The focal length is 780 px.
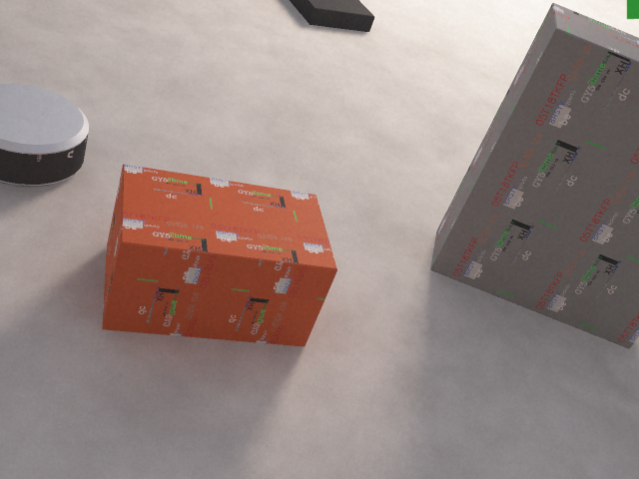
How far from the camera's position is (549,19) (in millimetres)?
523

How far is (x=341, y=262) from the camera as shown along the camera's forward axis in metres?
0.58

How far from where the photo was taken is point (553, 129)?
525 millimetres

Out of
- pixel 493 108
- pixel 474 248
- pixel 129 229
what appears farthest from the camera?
pixel 493 108

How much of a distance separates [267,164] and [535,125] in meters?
0.23

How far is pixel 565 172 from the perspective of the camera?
1.772 feet

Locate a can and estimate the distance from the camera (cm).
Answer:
[21, 135], 52.2 cm

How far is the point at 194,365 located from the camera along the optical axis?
0.46 meters

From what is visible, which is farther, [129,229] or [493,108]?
[493,108]

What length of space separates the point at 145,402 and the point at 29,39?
1.346 ft

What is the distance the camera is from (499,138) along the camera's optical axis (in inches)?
21.14

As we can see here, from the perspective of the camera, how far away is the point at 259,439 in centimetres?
43.1

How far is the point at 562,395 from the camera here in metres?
0.54

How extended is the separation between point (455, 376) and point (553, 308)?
129mm

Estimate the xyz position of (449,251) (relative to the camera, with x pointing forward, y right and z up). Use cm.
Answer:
(59.6, 10.1, -1.0)

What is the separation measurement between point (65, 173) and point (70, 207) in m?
0.03

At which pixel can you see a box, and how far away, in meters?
[215,259], 0.438 meters

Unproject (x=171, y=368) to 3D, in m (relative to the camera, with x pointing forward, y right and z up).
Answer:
(0.452, -0.086, -0.075)
